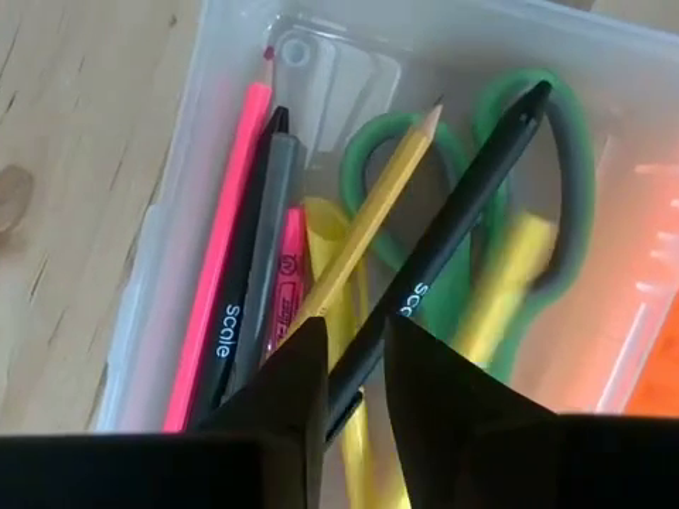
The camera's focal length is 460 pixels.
Which way should the scissors slide to reach the nearer side edge of the photo, right or left? right
Is it true that the scissors is anywhere but the left half of the image? yes
